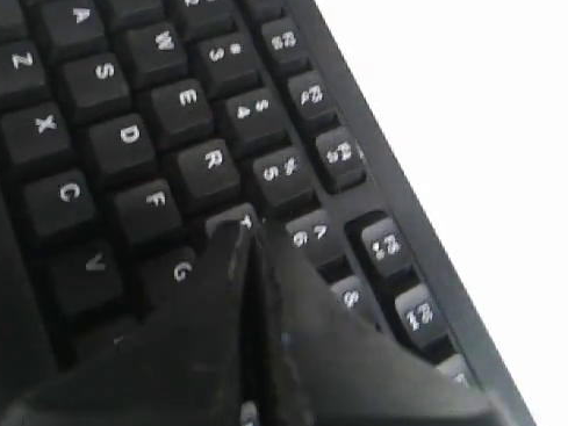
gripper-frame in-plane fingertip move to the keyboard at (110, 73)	Left: 1.5 in / up: 1.3 in
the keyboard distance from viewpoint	6.2 in
